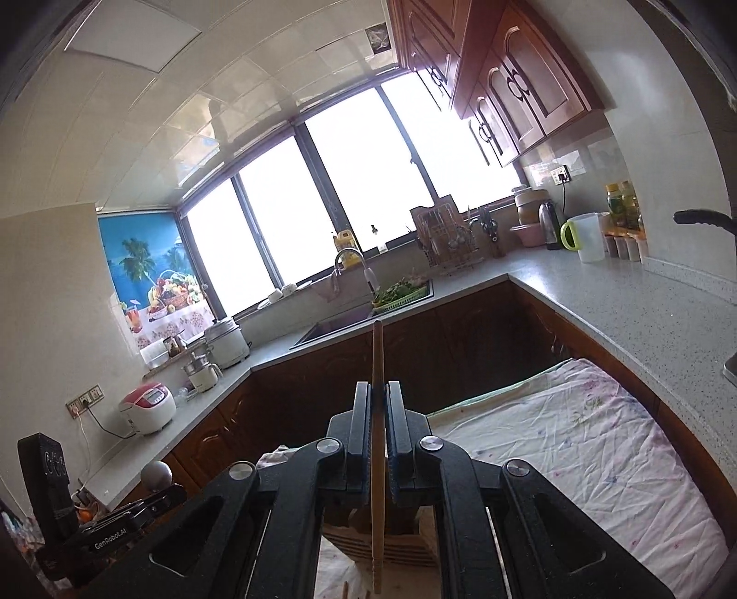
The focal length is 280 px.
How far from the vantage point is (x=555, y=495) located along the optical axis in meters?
0.052

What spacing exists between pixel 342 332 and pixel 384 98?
165.1 centimetres

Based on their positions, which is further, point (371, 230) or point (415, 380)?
point (371, 230)

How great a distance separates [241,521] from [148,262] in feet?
7.680

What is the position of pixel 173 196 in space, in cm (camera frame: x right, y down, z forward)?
(-177.7, -106.5, 188.2)

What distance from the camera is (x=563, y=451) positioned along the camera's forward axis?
31.2 cm

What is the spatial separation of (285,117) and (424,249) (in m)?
1.489

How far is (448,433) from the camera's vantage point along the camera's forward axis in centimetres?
47.9

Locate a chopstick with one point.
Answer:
(378, 364)

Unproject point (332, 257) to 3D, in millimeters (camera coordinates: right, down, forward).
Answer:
(-300, -423, 2000)

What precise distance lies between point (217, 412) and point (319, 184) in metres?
1.612

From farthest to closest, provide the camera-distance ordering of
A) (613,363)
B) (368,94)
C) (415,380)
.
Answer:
(368,94)
(415,380)
(613,363)

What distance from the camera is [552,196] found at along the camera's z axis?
1.303 m

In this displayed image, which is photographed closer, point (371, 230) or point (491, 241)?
point (491, 241)

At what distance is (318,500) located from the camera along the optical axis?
6.3cm

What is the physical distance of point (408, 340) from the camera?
4.199 feet

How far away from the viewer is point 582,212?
1.060 metres

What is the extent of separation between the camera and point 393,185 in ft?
5.841
